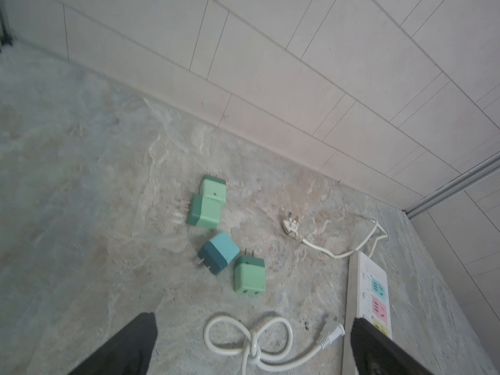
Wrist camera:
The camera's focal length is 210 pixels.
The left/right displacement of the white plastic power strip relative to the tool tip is 193 mm to the right.
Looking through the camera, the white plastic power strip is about 362 mm away.
